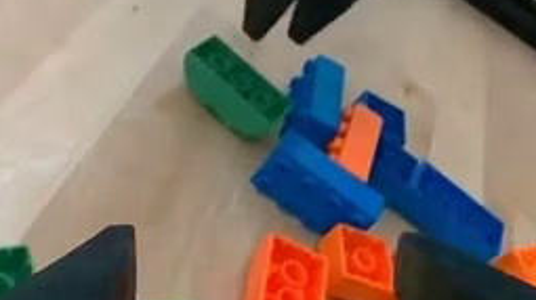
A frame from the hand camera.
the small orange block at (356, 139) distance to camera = 39 cm
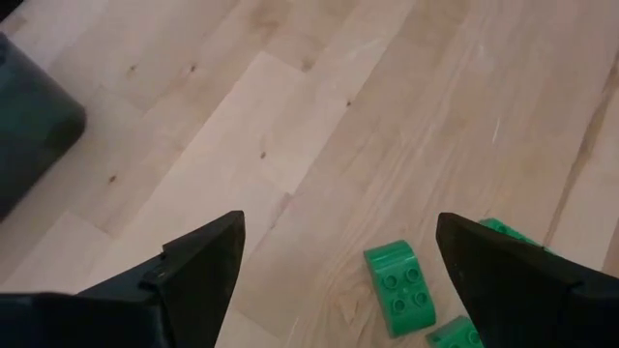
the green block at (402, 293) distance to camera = 21 cm
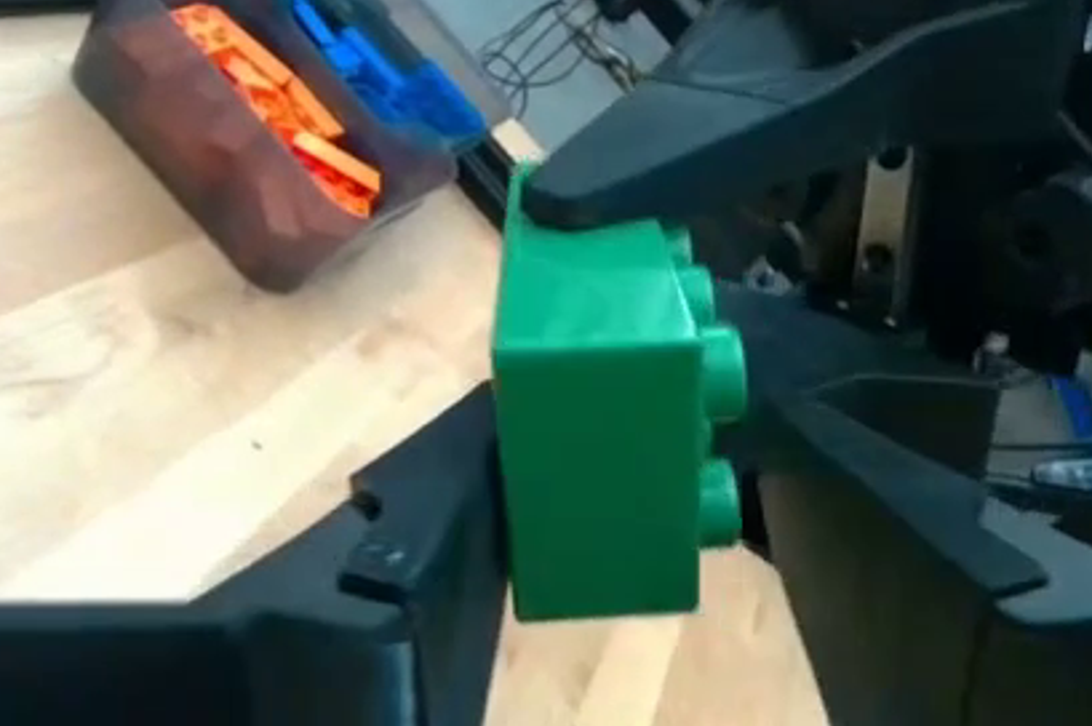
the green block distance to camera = 8 cm
